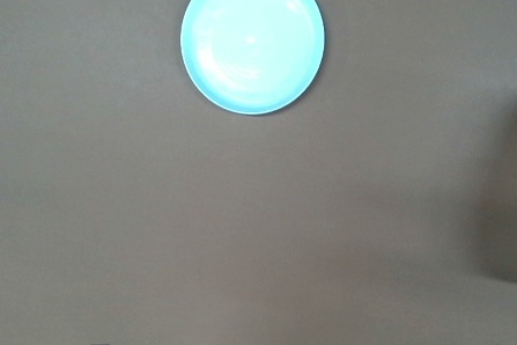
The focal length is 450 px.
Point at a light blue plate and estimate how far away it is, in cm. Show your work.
Position in the image: (251, 29)
Edges: (181, 39), (324, 39)
Size in the image = 324 - 181 = 143 px
True size ≈ 18.5 cm
Depth = focal length * true size / size in the image = 450 * 18.5 / 143 = 58.2 cm
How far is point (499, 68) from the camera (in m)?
0.574
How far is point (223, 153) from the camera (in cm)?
61.9
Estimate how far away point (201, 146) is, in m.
0.620
